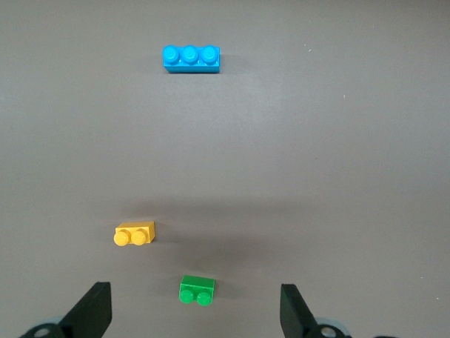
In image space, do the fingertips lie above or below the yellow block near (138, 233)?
below
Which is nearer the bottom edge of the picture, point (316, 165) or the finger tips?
the finger tips
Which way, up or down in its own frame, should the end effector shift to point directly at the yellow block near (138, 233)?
down
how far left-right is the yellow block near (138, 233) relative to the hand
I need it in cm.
12.6 cm left
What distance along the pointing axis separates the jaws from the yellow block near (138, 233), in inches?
13.2 in
